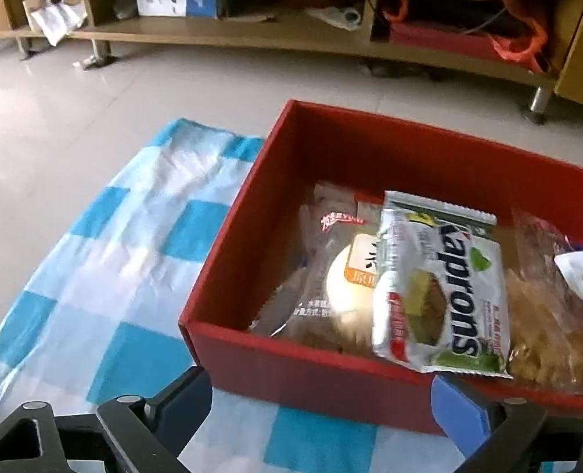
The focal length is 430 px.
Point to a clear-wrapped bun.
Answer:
(331,281)

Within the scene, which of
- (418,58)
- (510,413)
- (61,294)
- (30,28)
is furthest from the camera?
(30,28)

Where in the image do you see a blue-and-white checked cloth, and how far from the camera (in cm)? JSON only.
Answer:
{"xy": [104, 268], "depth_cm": 28.2}

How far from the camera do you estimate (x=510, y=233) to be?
29.5 centimetres

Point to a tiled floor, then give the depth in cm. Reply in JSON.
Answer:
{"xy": [34, 117], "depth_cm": 92.6}

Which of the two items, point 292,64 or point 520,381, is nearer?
point 520,381

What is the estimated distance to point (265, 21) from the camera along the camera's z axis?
904 millimetres

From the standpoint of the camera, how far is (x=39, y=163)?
808 millimetres

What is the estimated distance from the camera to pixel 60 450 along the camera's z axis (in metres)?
0.069

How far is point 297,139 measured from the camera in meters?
0.304

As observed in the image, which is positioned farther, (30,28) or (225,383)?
(30,28)

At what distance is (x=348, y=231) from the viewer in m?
0.208

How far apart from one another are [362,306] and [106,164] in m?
0.738

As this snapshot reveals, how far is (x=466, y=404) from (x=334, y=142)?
0.753 ft

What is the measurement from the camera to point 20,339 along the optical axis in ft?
0.803

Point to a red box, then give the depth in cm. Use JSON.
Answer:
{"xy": [301, 384], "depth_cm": 19.0}

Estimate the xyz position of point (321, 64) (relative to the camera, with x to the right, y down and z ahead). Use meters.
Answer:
(0.067, -0.418, 0.991)

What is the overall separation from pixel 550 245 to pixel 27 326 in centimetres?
36.1

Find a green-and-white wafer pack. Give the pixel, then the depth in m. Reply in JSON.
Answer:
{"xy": [447, 298], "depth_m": 0.171}

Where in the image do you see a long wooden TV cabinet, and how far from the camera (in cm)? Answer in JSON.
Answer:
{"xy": [325, 3], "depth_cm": 92.6}

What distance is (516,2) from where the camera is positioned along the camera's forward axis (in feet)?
2.361

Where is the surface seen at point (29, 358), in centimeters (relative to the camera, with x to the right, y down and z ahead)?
(-17.0, 7.3, 23.6)

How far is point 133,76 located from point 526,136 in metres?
0.937
